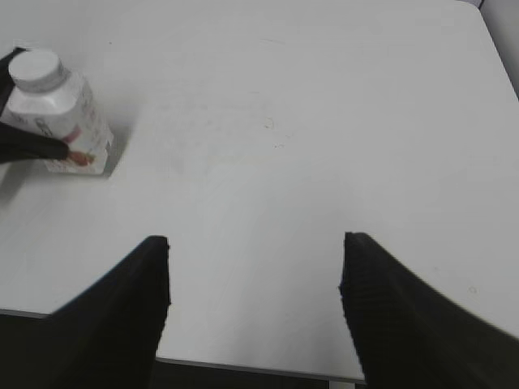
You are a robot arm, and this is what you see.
Which side of the gripper jaws is the white ribbed cap located at (36, 70) on in the image, right or left?
=> Left
Imagine sliding the bottle located at (51, 103) to where the white ribbed cap located at (36, 70) is: how far left/right, up/down and forward/back does it go, by the camera's axes?
=> 0.7cm left, 2.4cm up, 0.8cm back
